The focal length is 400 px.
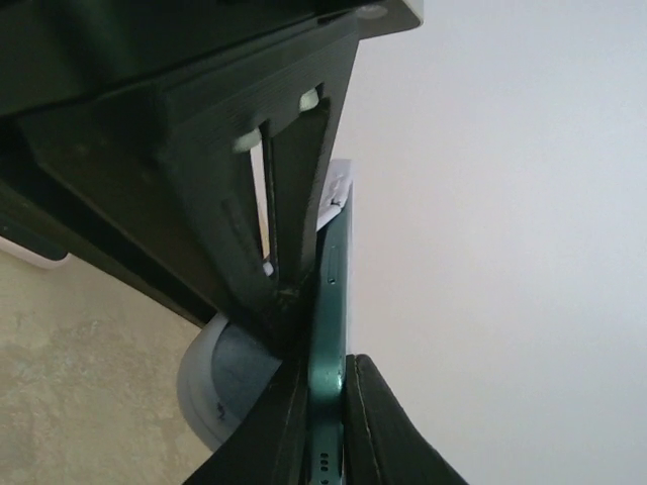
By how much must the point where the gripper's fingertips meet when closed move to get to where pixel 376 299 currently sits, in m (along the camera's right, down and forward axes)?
(0.071, 0.047, 0.439)

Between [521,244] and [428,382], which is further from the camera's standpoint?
[428,382]

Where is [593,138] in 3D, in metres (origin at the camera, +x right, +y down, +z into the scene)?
(0.293, -0.110, 0.424)

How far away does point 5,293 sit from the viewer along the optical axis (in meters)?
0.258

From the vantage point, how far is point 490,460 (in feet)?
1.599

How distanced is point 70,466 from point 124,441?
0.042 meters

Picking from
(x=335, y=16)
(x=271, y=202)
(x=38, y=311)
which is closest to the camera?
(x=335, y=16)

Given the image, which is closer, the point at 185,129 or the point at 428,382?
the point at 185,129

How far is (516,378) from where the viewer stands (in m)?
0.471

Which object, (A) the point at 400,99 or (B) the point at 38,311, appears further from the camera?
(A) the point at 400,99

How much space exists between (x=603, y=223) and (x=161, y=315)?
467 mm

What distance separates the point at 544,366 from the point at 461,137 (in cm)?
28.7

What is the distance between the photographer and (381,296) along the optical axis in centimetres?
53.2

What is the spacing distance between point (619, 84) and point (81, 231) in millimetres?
518

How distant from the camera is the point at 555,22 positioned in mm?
432

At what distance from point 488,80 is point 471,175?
0.368 ft

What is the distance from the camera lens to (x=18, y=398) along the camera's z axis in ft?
0.811

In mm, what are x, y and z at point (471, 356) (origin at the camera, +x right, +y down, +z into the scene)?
(184, 144, 489)

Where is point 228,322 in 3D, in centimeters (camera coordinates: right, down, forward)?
(-2.2, 1.9, 9.3)

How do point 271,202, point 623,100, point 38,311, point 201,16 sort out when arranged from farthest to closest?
point 623,100 → point 38,311 → point 271,202 → point 201,16

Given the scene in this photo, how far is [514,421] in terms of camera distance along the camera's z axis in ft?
1.555

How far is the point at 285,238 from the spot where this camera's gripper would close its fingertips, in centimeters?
3.5

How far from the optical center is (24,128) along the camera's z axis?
0.045 m

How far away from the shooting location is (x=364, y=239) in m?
0.537

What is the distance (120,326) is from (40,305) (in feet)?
0.213

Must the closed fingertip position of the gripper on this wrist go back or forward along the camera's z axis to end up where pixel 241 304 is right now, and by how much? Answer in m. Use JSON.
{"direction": "back", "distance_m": 0.018}

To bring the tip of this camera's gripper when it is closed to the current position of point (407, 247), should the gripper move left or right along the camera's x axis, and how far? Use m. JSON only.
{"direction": "right", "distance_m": 0.108}
